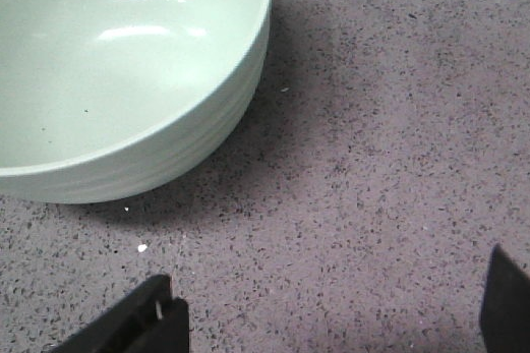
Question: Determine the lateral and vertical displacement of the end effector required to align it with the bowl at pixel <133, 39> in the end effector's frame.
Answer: left: 12.8 cm and up: 3.5 cm

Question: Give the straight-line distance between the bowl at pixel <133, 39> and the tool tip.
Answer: about 27.7 cm

